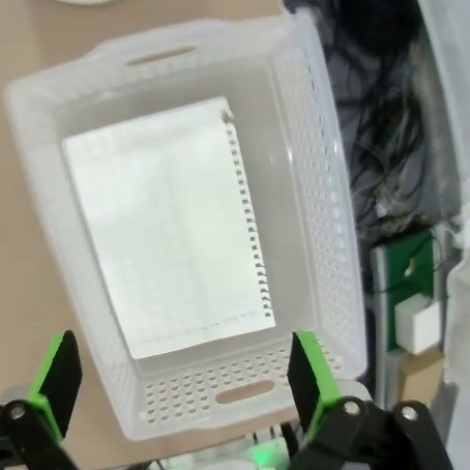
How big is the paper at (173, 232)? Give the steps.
Physical span: about 20.8 cm
Edge pixels: (144, 117), (201, 343)
Span in the image = sqrt((201 - 144)^2 + (343 - 117)^2) = 233 px
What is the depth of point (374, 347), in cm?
129.2
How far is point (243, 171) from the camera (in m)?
0.31
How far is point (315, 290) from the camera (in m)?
0.35
